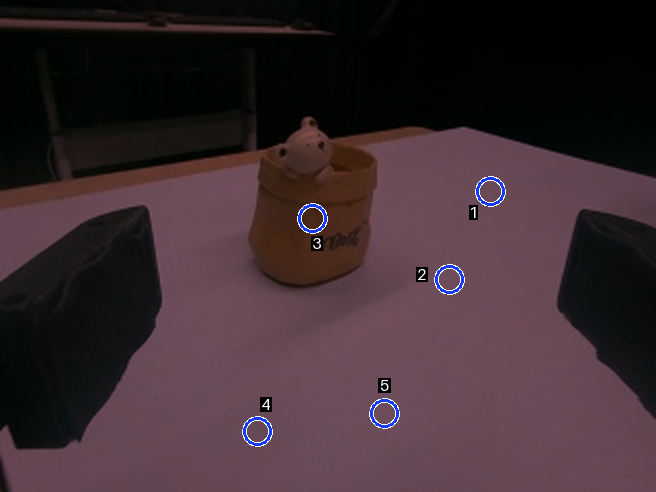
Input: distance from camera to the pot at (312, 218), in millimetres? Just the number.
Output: 272
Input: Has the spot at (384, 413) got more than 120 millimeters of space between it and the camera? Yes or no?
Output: Yes.
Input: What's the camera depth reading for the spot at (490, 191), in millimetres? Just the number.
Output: 488
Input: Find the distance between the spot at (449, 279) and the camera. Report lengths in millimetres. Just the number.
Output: 317
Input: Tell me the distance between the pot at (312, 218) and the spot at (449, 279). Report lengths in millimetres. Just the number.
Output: 114
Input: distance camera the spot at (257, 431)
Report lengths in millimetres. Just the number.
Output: 193
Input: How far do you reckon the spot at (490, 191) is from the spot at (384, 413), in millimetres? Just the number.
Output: 348
